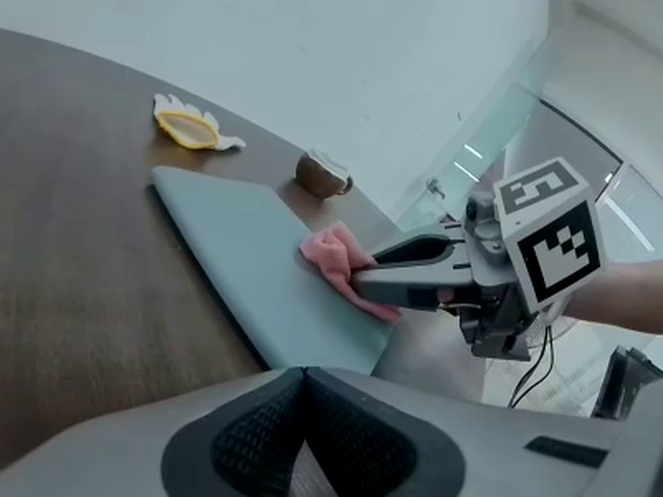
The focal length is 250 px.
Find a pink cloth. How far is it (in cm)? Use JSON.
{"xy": [331, 250], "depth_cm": 20.9}
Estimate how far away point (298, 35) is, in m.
0.553
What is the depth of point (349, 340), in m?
0.181
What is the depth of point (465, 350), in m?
0.377
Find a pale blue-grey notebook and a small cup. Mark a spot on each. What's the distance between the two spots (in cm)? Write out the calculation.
Pale blue-grey notebook: at (243, 238), depth ≈ 19.6 cm
Small cup: at (321, 175), depth ≈ 45.4 cm
Gap in the image plane ≈ 15.2 cm
Depth gap = 45.4 − 19.6 = 25.8 cm
Distance = √(gap in the image plane² + depth gap²) = √(15.2² + 25.8²) = 29.9 cm
